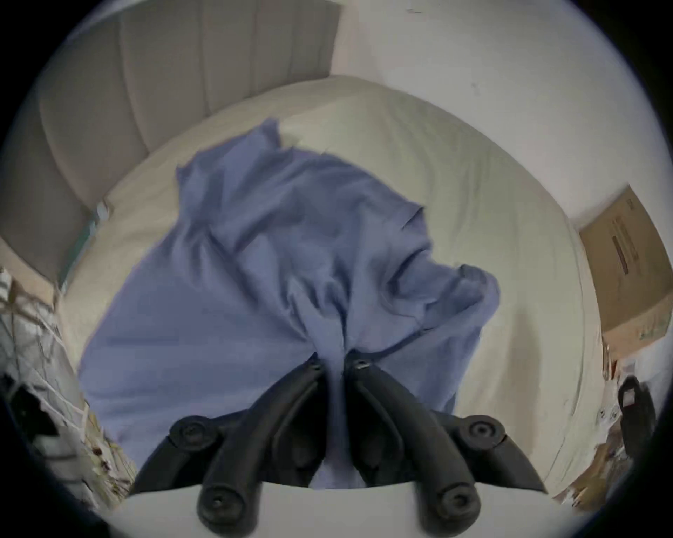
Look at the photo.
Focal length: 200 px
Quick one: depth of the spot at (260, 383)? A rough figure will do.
5 inches
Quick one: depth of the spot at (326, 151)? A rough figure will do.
11 inches
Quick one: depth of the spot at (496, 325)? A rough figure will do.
7 inches
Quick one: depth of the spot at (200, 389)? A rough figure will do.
5 inches
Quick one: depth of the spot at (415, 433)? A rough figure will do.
2 inches
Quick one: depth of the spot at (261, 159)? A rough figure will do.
8 inches
